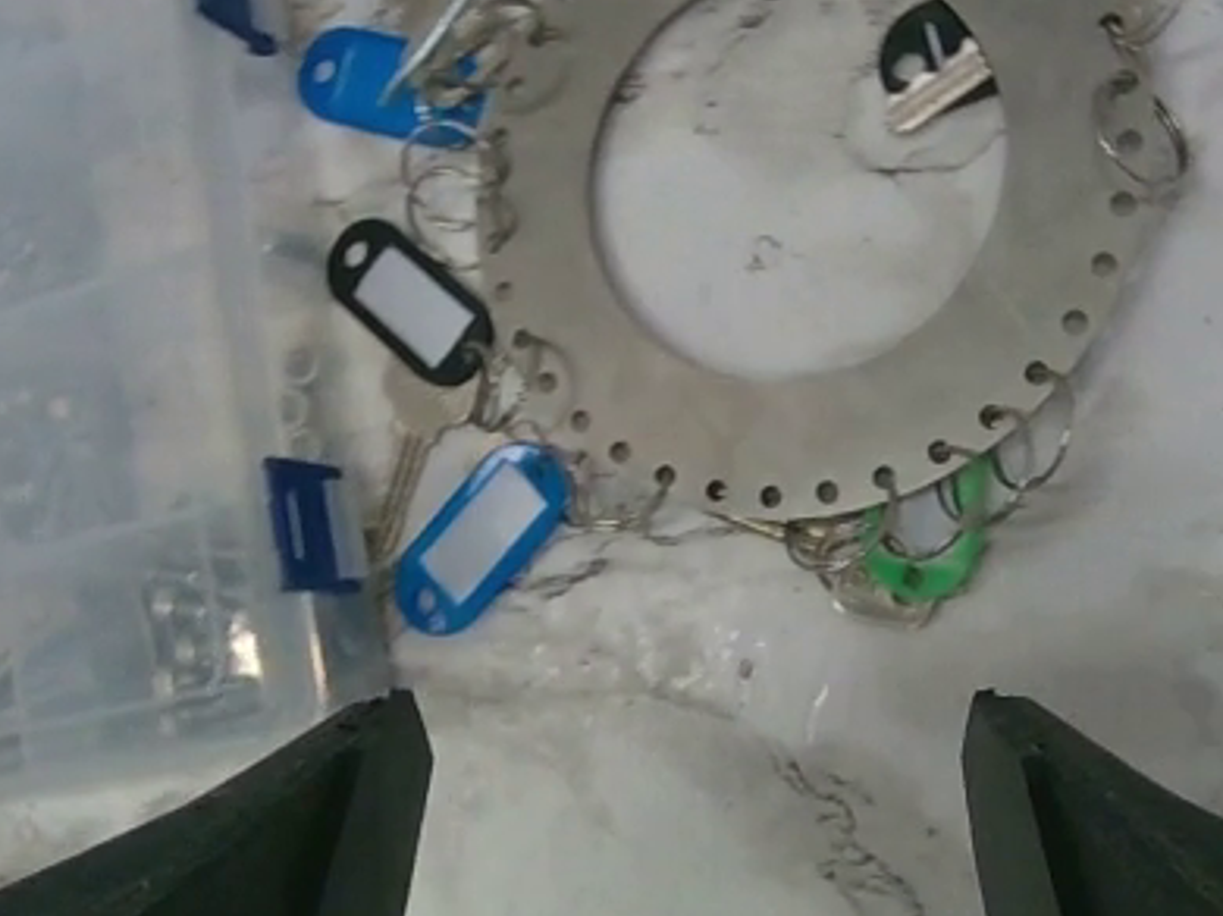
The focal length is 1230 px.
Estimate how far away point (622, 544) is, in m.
0.259
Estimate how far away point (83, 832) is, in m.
0.302
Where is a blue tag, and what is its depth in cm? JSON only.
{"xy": [509, 509], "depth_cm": 26.2}
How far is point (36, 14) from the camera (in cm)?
26.0
